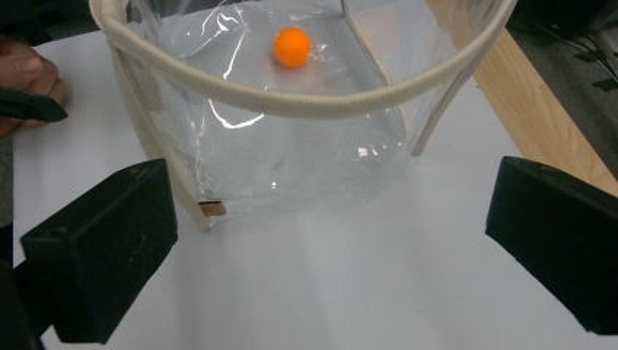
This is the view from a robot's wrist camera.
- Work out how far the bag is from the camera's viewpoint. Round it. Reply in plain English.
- Roughly 33 cm from the viewpoint.
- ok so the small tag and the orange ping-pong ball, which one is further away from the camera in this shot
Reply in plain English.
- My answer is the orange ping-pong ball.
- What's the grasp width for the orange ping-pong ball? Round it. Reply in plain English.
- I'd estimate 4 cm.
